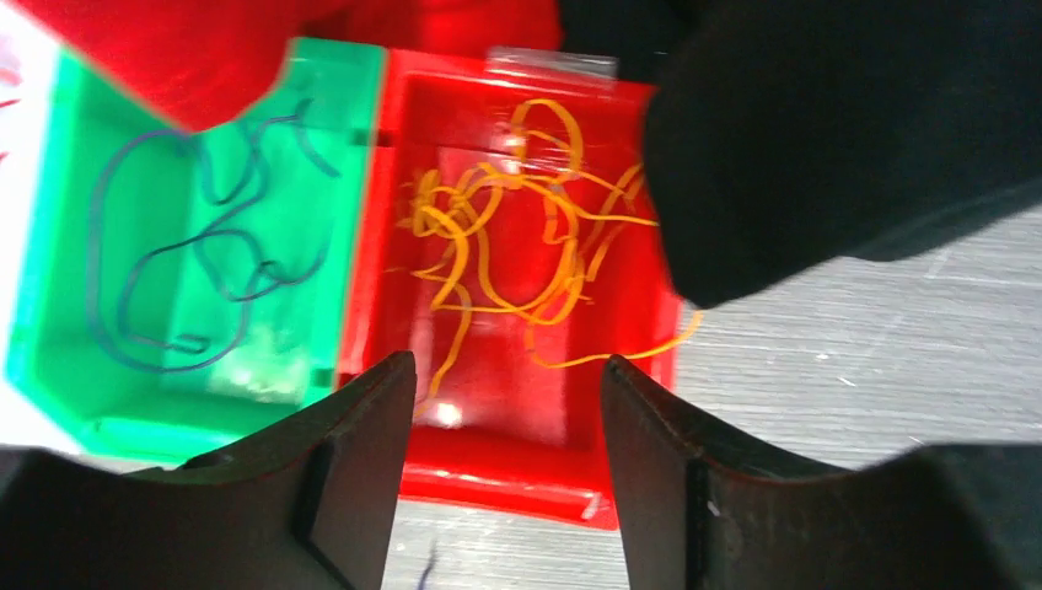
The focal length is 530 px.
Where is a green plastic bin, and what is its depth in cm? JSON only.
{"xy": [150, 412], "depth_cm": 23.3}
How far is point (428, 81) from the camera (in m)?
0.197
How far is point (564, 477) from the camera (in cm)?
23.0
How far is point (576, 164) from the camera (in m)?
0.250
